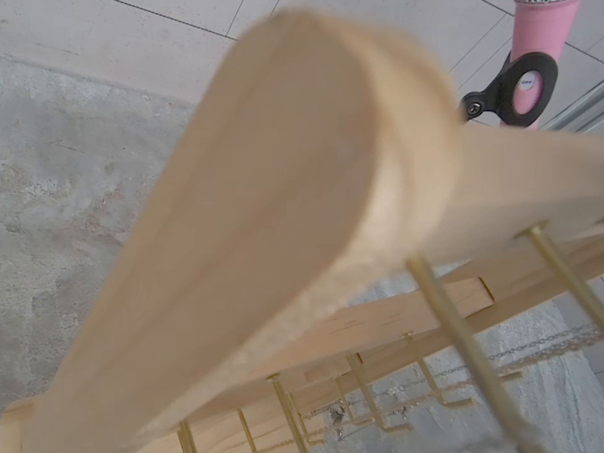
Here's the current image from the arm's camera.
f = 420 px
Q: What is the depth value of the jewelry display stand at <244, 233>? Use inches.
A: 1.8
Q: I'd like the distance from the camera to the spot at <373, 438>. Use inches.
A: 15.1
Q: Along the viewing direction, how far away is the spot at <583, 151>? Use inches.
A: 4.0
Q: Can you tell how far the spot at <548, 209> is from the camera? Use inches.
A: 3.5
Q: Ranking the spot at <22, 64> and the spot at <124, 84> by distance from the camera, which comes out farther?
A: spot at <124, 84>
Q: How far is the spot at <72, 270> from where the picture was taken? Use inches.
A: 11.5
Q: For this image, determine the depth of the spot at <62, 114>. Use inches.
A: 14.3
